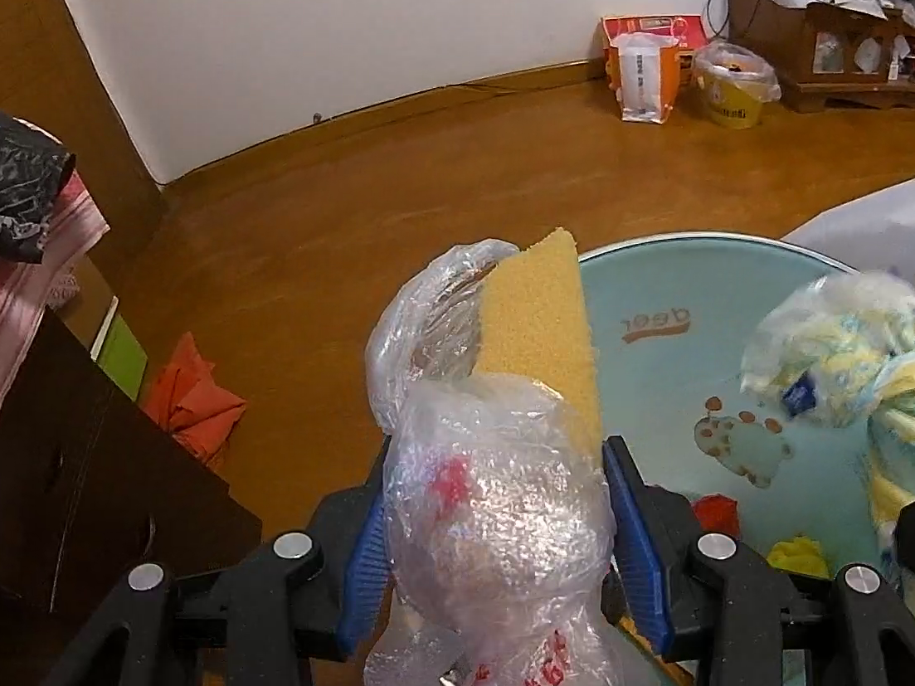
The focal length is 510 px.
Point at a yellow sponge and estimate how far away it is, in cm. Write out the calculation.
Position in the image: (532, 304)
Edges: (477, 356), (590, 336)
Apparent size = sqrt((590 - 477)^2 + (356 - 336)^2) = 115 px
Actual size: about 2.9 cm
Distance = focal length * actual size / apparent size = 510 * 2.9 / 115 = 12.9 cm
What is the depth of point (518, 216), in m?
1.267
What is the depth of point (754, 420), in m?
0.277
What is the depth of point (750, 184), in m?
1.208
